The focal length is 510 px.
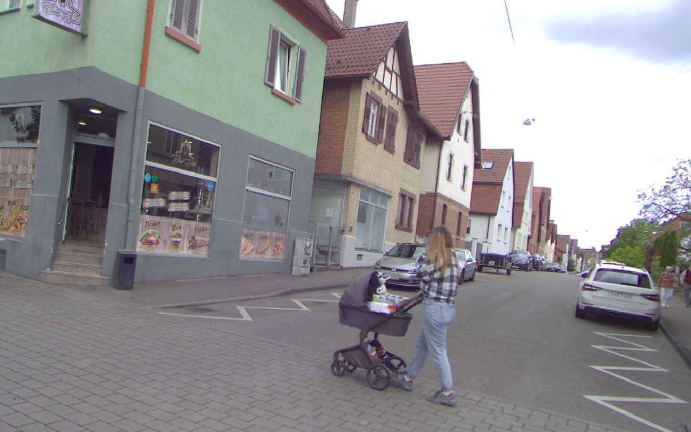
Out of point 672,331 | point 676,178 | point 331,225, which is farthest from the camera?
point 676,178

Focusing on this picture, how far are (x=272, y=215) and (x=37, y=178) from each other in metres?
6.59

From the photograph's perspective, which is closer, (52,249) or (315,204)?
(52,249)

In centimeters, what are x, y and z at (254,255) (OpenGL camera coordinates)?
(-260, -108, -1422)

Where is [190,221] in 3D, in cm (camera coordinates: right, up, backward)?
(-370, -13, -1180)

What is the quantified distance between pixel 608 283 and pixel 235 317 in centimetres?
955

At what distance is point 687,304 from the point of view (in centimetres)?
2099

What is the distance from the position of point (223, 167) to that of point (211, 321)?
5.43 metres

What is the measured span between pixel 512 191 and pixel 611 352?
44.4 metres

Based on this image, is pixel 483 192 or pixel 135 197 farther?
pixel 483 192

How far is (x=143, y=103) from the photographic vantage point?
402 inches

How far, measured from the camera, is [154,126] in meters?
10.6

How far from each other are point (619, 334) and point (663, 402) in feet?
19.3

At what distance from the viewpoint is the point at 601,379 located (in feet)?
24.1

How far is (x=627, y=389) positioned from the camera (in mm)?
7064

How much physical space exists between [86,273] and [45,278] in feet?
2.48

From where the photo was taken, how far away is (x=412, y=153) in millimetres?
24864

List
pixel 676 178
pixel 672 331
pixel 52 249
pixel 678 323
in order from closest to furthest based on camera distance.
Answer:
pixel 52 249 → pixel 672 331 → pixel 678 323 → pixel 676 178

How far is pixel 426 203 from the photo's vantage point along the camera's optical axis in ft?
99.2

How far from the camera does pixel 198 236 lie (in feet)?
39.7

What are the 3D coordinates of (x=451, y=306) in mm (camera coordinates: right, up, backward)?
(1043, -872, -5142)

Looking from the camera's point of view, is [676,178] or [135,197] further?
[676,178]

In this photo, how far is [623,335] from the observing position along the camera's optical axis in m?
12.0
